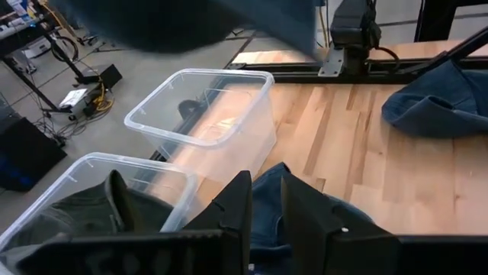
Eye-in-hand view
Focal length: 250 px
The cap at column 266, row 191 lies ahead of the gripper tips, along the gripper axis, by 0.222 meters.
